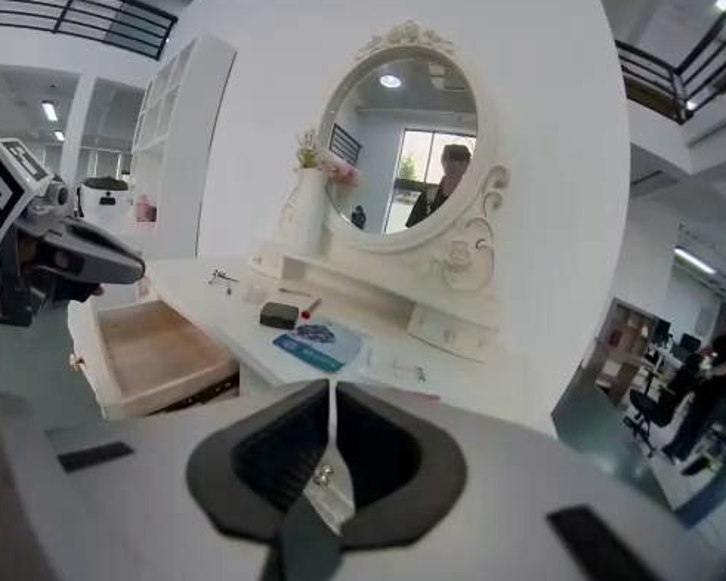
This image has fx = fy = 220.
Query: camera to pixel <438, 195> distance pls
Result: around 0.544 meters
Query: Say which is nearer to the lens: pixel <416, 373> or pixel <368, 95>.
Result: pixel <416, 373>
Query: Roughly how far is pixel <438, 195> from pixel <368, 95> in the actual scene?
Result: around 0.396 meters
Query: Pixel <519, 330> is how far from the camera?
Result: around 0.494 meters
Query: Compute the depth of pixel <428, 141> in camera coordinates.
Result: around 0.529 meters
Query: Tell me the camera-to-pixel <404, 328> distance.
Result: around 0.512 meters
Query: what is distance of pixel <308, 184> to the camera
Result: around 0.554 meters
